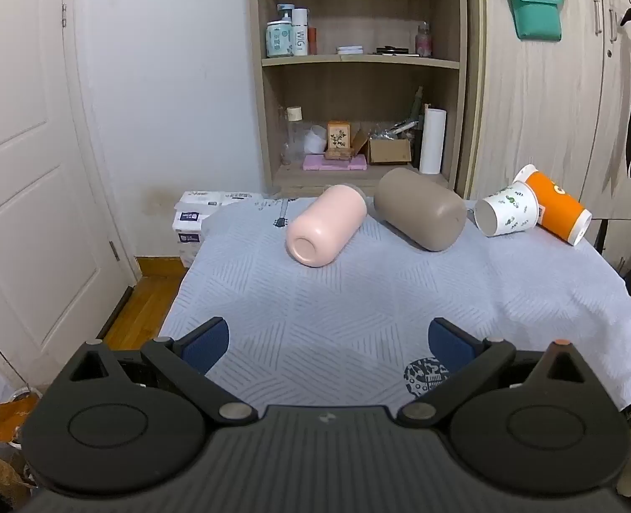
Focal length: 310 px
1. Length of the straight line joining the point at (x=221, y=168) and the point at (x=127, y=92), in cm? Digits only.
52.5
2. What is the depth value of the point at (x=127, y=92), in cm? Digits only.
94.5
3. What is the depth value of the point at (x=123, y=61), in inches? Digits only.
34.1
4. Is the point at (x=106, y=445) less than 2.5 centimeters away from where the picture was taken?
No
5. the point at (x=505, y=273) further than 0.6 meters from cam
No
